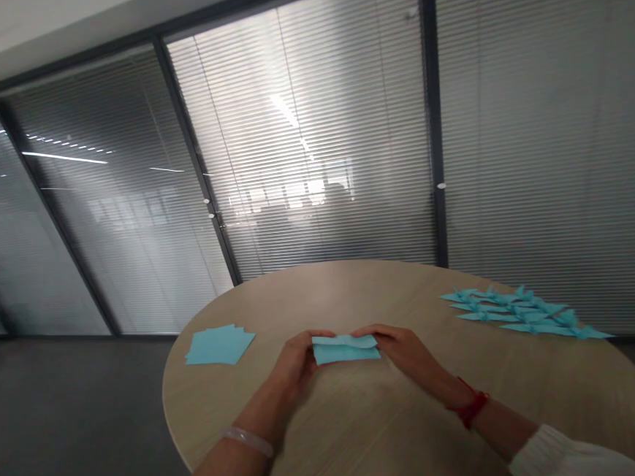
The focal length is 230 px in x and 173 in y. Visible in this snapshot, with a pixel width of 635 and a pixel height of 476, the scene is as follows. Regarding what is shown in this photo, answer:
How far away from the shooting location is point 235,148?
1.102 m

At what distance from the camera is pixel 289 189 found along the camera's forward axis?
1154mm

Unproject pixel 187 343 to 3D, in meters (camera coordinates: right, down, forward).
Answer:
(-0.302, 0.326, 0.512)

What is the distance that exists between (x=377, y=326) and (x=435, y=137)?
1068 mm

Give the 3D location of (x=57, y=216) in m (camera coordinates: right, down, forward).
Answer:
(-1.770, -0.196, 1.341)

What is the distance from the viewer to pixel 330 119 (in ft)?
3.393

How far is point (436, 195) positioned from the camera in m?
1.139

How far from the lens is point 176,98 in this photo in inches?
39.58

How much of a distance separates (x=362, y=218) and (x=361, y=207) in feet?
0.260

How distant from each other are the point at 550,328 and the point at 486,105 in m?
1.061

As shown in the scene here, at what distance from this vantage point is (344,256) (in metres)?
1.292

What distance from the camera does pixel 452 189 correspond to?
3.657 feet

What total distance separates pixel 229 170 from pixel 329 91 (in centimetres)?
64.2

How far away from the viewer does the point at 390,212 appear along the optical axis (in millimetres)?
1176

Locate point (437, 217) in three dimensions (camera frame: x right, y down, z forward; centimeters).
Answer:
(55.3, -13.0, 119.6)

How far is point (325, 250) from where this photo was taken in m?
1.361
